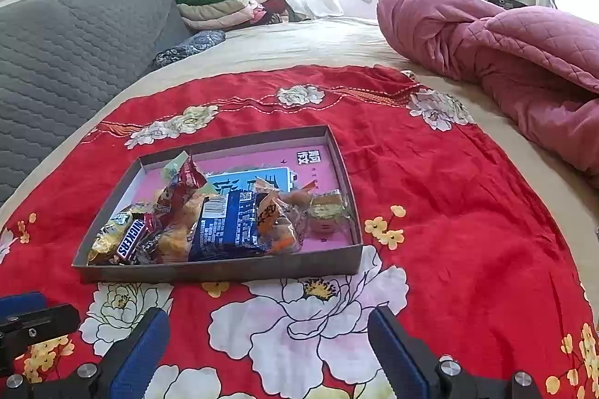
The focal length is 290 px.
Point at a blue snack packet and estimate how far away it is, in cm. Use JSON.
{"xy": [226, 233], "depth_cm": 23.4}
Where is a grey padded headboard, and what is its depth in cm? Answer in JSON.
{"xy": [66, 64], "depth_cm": 66.1}
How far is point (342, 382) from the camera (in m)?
0.170
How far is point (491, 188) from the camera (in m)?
0.274
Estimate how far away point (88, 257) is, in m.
0.265
